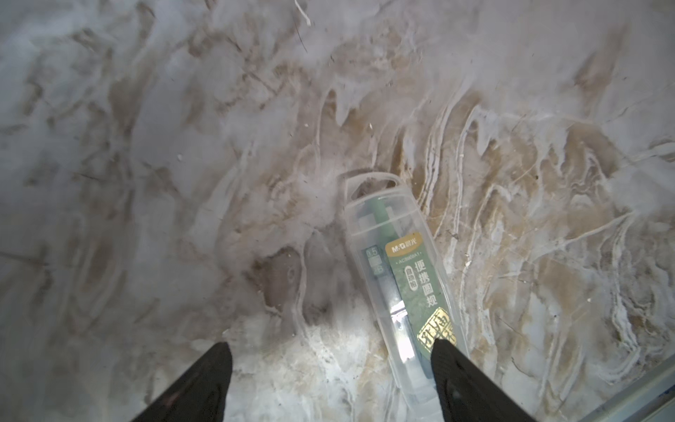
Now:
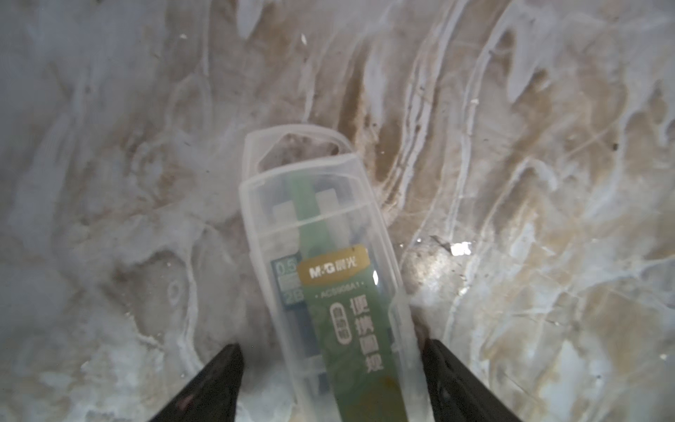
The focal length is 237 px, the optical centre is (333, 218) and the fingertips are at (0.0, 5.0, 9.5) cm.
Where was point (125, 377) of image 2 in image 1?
[253, 339]
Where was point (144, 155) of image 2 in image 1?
[279, 189]
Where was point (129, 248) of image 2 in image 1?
[265, 246]
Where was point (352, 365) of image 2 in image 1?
[419, 304]
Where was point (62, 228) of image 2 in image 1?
[223, 235]
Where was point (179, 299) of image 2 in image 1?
[294, 278]
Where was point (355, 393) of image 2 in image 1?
[422, 321]
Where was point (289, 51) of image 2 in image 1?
[363, 132]
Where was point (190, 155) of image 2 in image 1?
[307, 188]
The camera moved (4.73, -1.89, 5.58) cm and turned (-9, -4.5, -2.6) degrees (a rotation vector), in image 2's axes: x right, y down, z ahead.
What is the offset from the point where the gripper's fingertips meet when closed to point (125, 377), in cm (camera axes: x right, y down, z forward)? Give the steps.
Match in image 1: (253, 339)
Lens distortion: small
Without the rotation = (253, 339) rotated by (9, 4.5, 2.6) degrees = (273, 290)
Shift in x = 273 − 125 = 148 px
Pixels from centre = 273 − 333 = -60 px
Depth = (focal length × move right − pixels from centre × move ahead) / shift = (237 × 4.73 − (-60) × 5.58) / 148 = (1121.01 − (-334.8)) / 148 = 1455.81 / 148 = 9.8 cm
Right of the camera ≈ -8.6 cm
Down from the camera ≈ 6.2 cm
From the fingertips = (right, down, depth) − fingertips = (-8.6, 6.2, 9.8) − (0.0, 5.0, 9.5) = (-8.6, 1.2, 0.3) cm
Would closing now pinch that exact spot? no
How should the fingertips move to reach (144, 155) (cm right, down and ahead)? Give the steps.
Match in image 1: (279, 189)
Lens distortion: small
Without the rotation = (279, 189) rotated by (9, 4.5, 2.6) degrees = (299, 149)
Shift in x = 299 − 144 = 155 px
Pixels from centre = 299 − 333 = -34 px
Depth = (focal length × move right − pixels from centre × move ahead) / shift = (237 × 4.73 − (-34) × 5.58) / 155 = (1121.01 − (-189.72)) / 155 = 1310.73 / 155 = 8.5 cm
Right of the camera ≈ -6.7 cm
Down from the camera ≈ -2.1 cm
From the fingertips = (right, down, depth) − fingertips = (-6.7, -2.1, 8.5) − (0.0, 5.0, 9.5) = (-6.7, -7.1, -1.0) cm
Would closing now pinch that exact spot? no
